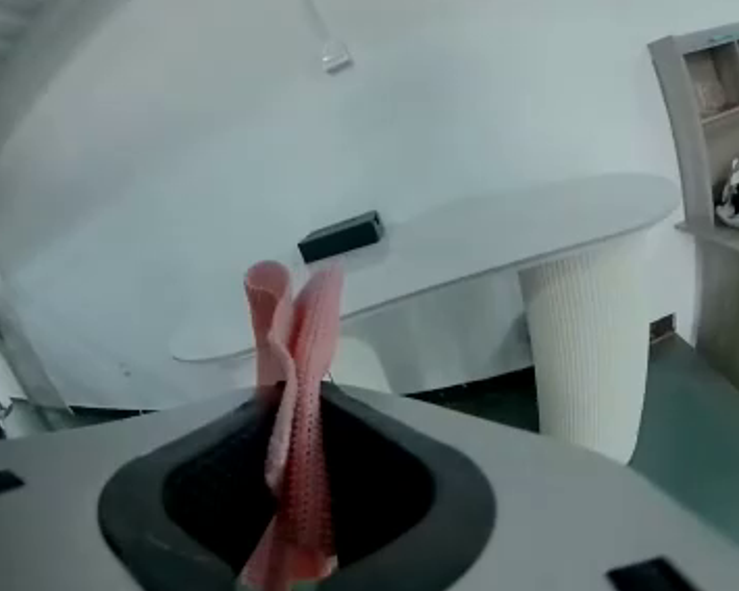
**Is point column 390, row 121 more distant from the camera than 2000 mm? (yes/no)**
No

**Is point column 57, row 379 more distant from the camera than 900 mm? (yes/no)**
Yes

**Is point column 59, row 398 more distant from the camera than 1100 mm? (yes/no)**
Yes

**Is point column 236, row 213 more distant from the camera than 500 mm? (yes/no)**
Yes

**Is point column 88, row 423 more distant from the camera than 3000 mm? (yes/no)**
No

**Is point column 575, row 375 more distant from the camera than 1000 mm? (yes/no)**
No

